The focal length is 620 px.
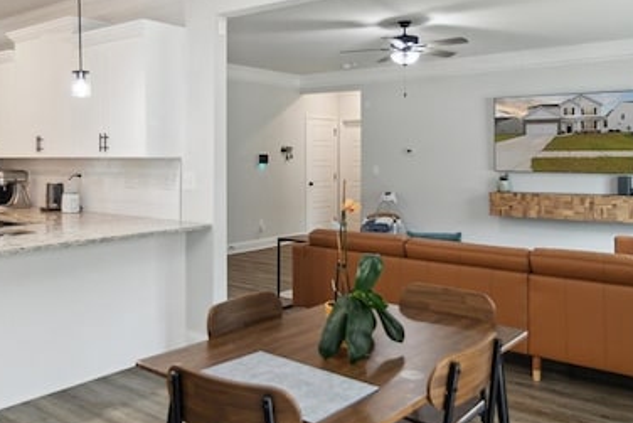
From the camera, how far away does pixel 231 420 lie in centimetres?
152

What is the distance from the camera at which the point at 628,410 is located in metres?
3.63

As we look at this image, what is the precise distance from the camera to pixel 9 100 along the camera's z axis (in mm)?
5189

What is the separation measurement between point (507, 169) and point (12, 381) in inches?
253

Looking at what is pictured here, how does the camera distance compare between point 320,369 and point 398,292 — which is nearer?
point 320,369

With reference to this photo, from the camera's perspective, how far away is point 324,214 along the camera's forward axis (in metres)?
10.9

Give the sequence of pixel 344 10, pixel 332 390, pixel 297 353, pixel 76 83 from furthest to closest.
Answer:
pixel 344 10 > pixel 76 83 > pixel 297 353 > pixel 332 390

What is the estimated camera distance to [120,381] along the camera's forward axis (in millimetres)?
3866

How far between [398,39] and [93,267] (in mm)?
3722

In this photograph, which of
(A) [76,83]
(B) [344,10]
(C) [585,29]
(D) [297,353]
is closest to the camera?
(D) [297,353]

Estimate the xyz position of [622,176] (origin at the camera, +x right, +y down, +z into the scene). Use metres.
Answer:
(3.46, -0.40, 7.39)

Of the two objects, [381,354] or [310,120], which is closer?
[381,354]

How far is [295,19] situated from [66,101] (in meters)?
2.31

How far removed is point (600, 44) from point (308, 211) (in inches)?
196

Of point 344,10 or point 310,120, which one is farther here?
point 310,120

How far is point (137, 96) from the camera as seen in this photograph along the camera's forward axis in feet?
13.7

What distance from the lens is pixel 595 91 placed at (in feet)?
24.6

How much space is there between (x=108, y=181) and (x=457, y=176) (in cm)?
504

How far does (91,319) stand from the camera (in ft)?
12.7

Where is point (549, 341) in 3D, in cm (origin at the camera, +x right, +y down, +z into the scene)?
(143, 80, 397)

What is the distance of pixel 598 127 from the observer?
7.49 metres

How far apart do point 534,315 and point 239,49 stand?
195 inches

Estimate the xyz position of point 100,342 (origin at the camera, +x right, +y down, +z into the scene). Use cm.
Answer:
(-140, 85, 393)
